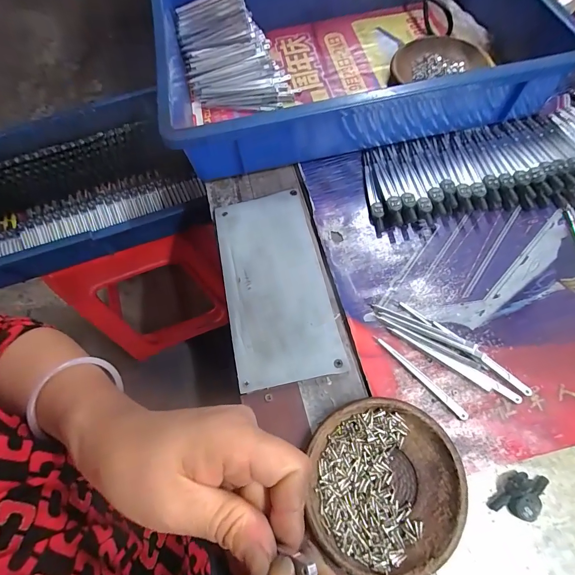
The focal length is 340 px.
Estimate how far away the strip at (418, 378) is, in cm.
28.8
